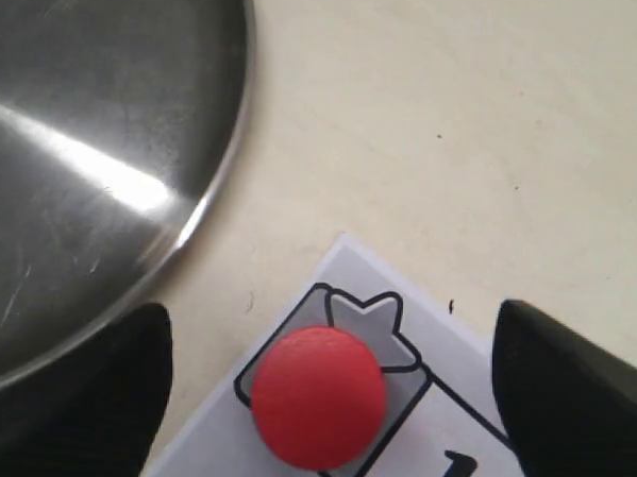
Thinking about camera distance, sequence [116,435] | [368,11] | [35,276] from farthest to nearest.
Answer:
[368,11] > [35,276] > [116,435]

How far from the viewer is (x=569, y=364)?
0.089 metres

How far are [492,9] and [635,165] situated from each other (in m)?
0.085

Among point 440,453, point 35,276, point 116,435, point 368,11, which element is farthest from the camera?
point 368,11

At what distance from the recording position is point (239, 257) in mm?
199

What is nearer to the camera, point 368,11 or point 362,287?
point 362,287

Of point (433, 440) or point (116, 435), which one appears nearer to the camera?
point (116, 435)

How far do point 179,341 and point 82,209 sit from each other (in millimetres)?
65

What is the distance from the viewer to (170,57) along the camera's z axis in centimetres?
21.7

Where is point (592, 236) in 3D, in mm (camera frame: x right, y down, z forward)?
(100, -1, 193)

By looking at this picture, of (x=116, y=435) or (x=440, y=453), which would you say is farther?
(x=440, y=453)

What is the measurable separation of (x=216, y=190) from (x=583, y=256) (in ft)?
0.445

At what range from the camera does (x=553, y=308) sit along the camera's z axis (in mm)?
188

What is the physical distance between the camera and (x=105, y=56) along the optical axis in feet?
0.722

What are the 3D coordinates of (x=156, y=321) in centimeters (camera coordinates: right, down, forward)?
(-3.4, 1.7, 11.1)

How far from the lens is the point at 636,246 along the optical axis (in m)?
0.191

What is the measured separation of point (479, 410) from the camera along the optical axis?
18.1 centimetres

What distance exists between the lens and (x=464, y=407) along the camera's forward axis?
0.181m

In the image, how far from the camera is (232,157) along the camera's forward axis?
19.7 cm

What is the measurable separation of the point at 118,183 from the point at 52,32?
80mm

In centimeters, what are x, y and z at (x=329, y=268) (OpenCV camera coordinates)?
(0.4, 1.1, 19.6)

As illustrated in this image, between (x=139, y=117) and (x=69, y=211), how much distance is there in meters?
0.046
